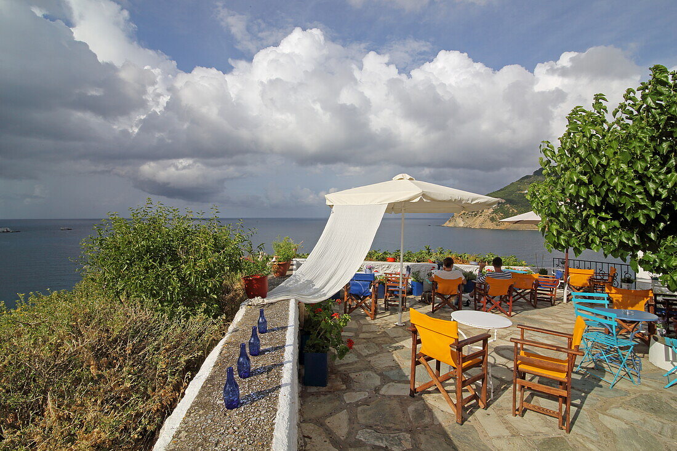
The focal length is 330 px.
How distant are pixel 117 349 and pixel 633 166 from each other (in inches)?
175

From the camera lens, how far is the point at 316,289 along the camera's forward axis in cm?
478

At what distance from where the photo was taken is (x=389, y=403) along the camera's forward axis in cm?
326

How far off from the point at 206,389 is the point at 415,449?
5.49ft

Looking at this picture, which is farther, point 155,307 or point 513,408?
point 155,307

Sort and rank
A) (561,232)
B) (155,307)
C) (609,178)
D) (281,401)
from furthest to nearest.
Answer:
(155,307) → (561,232) → (609,178) → (281,401)

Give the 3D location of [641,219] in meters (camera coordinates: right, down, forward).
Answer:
(2.23, -0.04, 2.46)

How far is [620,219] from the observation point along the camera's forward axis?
285 cm

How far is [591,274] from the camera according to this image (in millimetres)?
7266

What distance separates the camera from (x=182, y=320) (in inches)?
147

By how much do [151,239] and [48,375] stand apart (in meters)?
1.82

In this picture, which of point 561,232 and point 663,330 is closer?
point 561,232

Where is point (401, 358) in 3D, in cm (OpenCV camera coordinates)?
(81, 171, 430)

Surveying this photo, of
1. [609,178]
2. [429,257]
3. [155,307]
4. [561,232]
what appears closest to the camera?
[609,178]

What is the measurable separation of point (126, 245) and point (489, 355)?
4.72 meters

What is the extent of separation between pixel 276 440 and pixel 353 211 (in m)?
3.74

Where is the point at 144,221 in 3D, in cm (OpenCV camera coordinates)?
(-249, -6, 429)

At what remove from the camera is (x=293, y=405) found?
220 cm

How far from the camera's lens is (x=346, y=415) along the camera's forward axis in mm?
3080

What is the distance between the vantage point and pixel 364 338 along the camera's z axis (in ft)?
16.6

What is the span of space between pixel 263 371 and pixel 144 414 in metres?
0.95

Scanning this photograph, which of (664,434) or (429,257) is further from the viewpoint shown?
(429,257)

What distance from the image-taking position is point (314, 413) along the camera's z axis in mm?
3102
